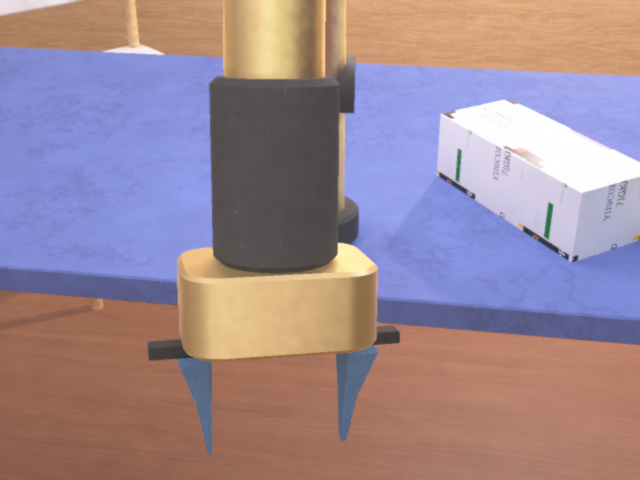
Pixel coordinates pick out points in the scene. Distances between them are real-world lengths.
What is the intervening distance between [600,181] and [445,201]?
192mm

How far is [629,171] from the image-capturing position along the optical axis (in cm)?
90.6

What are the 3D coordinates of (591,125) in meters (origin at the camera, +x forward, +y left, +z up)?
(1.220, -0.366, 0.154)

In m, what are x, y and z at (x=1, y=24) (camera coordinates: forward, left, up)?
(3.488, 1.228, 0.831)

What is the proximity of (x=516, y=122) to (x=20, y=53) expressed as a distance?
88.6 centimetres

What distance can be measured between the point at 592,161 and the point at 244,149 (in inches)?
25.33

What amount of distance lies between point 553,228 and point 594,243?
43 millimetres

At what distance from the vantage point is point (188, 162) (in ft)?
3.678

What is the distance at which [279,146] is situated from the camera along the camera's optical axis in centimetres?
36.3

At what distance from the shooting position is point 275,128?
36.1 centimetres

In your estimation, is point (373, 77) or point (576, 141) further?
point (373, 77)

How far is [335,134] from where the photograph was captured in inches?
14.96

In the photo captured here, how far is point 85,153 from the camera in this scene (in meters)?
1.147

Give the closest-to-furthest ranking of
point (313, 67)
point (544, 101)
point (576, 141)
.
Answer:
1. point (313, 67)
2. point (576, 141)
3. point (544, 101)

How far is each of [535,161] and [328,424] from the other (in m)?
0.965

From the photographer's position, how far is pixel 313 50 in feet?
1.212

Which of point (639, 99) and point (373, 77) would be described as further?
point (373, 77)

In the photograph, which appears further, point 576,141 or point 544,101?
point 544,101

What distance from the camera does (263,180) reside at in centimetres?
36.6

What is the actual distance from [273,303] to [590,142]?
684 mm

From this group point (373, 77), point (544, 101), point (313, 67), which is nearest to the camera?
point (313, 67)

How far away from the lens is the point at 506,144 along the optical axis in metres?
0.967

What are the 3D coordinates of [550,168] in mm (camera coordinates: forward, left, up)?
(913, -233, 72)
